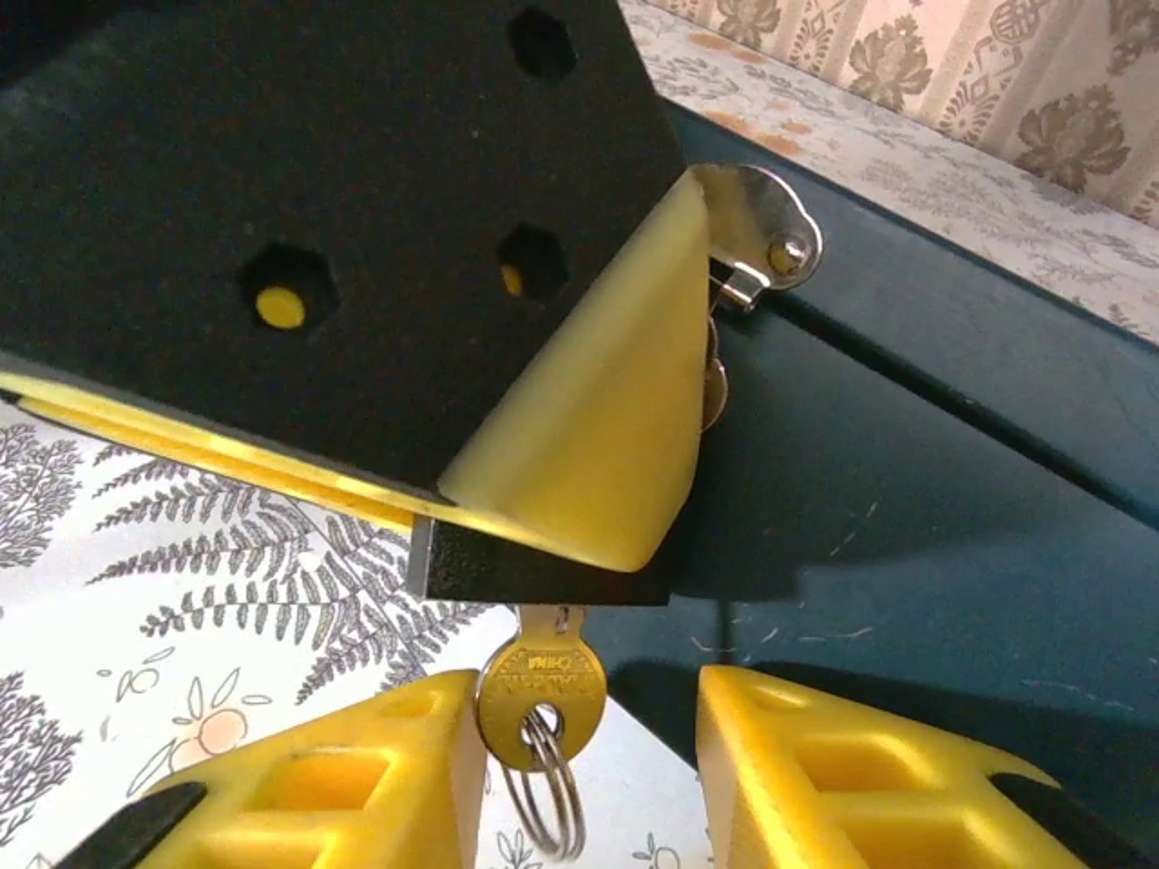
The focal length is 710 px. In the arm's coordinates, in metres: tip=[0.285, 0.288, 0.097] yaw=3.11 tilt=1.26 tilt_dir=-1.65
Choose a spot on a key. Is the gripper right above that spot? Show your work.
Key: pixel (545, 668)
Going straight down, the gripper lands at: (593, 703)
Error right in the image ≈ -0.007 m
Error up in the image ≈ 0.000 m
Image right, in the arm's axes = (cos(yaw), sin(yaw)) = (cos(3.11), sin(3.11)) = (-1.000, 0.032)
Image up, in the arm's axes = (-sin(yaw), cos(yaw)) = (-0.032, -1.000)
Move = error right · image right + error up · image up = -0.007 · (-1.000, 0.032) + 0.000 · (-0.032, -1.000) = (0.007, 0.000) m
New position = tip + move = (0.285, 0.288) + (0.007, 0.000) = (0.292, 0.288) m
Distance to move = √(0.007² + 0.000²) = 0.007 m
Lined up (within 0.02 m)? 0.007 < 0.02, so yes
